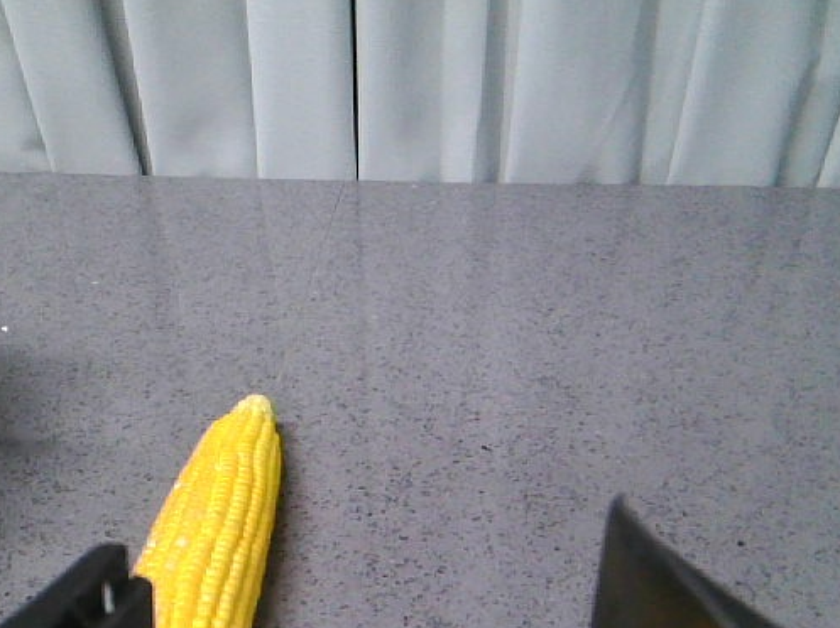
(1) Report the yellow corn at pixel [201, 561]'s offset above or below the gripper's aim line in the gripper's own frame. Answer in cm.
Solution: 11 cm down.
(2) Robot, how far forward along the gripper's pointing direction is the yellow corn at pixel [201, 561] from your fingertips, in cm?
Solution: 18 cm.
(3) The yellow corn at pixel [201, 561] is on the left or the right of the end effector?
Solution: Left.
